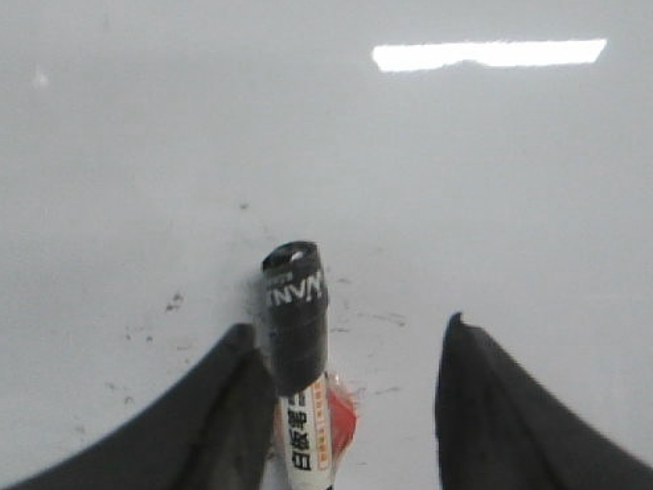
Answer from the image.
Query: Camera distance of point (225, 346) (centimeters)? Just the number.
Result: 11.0
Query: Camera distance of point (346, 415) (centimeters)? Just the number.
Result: 23.4
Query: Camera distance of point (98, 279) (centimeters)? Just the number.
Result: 23.0
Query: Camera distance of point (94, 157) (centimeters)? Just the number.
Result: 21.9
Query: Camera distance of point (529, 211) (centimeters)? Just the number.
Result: 22.5
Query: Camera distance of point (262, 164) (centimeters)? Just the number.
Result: 22.1
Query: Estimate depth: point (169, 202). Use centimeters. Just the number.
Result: 22.4
